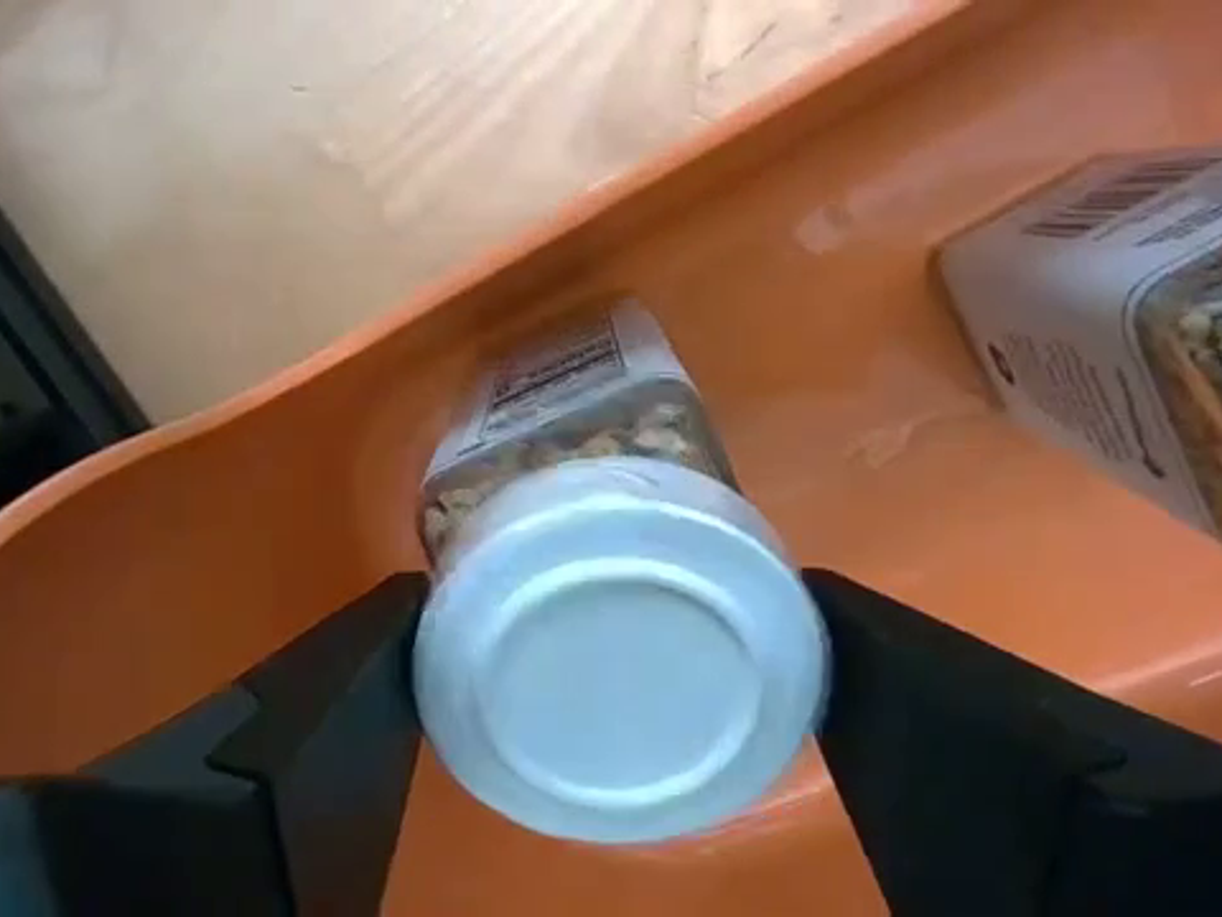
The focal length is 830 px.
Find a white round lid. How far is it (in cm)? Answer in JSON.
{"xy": [622, 645], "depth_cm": 8.7}
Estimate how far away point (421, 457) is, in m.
0.20
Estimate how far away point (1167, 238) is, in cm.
10.8
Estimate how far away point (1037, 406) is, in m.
0.15
